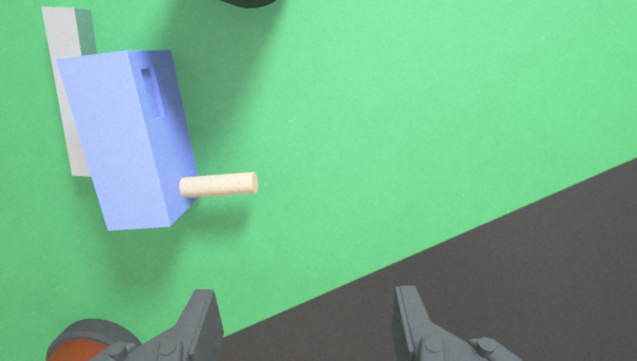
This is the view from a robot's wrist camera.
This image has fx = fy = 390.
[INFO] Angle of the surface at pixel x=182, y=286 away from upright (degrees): 90
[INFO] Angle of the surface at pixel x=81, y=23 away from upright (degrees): 0
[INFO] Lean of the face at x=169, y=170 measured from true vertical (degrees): 0
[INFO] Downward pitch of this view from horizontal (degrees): 70
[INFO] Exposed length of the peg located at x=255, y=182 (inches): 2
